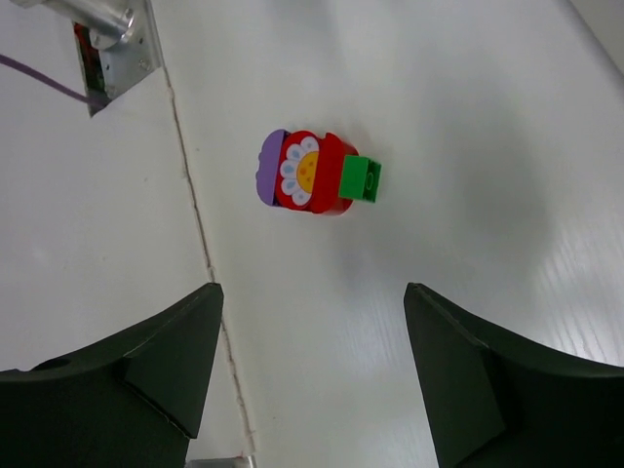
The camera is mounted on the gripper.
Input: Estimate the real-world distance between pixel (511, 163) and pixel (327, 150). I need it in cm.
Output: 13.1 centimetres
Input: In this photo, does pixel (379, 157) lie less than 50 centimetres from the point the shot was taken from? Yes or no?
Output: yes
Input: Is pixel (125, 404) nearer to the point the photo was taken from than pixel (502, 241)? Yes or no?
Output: yes
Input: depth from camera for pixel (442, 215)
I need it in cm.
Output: 28.3 centimetres
